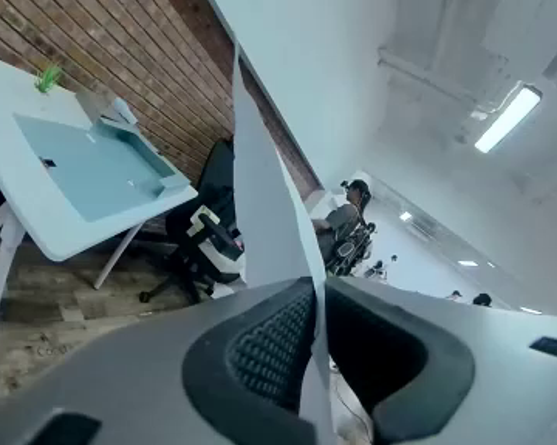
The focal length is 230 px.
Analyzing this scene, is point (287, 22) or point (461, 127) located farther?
point (461, 127)

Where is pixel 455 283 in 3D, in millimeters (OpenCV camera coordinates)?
(4015, 1640, 4630)

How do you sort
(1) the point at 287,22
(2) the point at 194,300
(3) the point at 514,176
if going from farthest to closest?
(3) the point at 514,176 > (2) the point at 194,300 > (1) the point at 287,22

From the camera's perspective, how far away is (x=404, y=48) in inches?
76.87

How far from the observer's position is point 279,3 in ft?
2.905

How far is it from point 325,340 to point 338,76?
85.12 inches

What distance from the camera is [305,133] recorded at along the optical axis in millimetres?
2076

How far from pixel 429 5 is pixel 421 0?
87mm

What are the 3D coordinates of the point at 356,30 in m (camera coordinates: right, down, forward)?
(0.611, -1.558, 1.414)

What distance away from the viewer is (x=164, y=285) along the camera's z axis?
1357mm

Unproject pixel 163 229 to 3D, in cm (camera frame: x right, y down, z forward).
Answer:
(-86.4, 7.6, 173.5)

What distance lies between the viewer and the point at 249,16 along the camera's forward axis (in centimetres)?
86.0

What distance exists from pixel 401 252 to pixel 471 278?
184.9 centimetres

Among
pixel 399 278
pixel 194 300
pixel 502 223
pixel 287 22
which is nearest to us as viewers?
pixel 287 22

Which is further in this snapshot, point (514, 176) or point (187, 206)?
point (514, 176)

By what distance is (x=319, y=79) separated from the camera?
161.4 centimetres

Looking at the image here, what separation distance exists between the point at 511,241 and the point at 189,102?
4.868 m

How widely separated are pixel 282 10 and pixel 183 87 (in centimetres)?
69.1

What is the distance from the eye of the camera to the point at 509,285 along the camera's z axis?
3.339 metres

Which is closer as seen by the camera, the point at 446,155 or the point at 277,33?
the point at 277,33

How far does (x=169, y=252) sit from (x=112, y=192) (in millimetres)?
1349

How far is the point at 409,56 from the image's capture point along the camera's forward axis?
201.0 centimetres

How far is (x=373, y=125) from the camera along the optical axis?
11.218 ft
